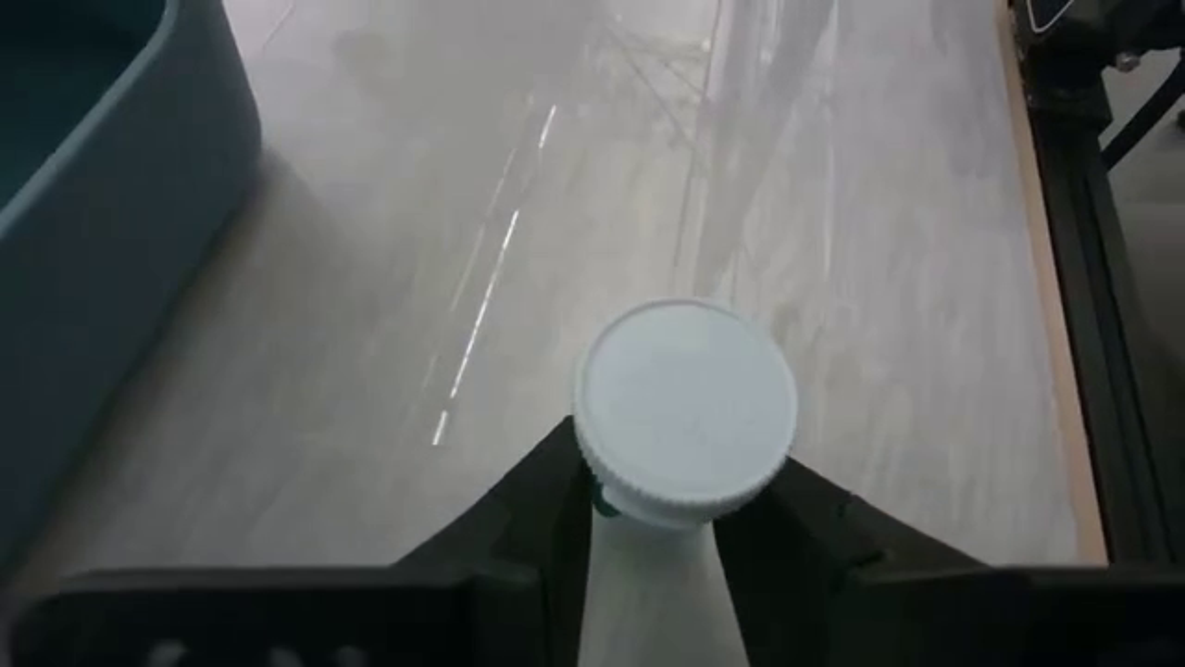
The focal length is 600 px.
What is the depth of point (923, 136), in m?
0.195
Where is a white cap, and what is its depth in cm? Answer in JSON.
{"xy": [686, 410], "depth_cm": 7.6}
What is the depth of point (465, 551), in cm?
6.1
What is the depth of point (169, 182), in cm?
12.1
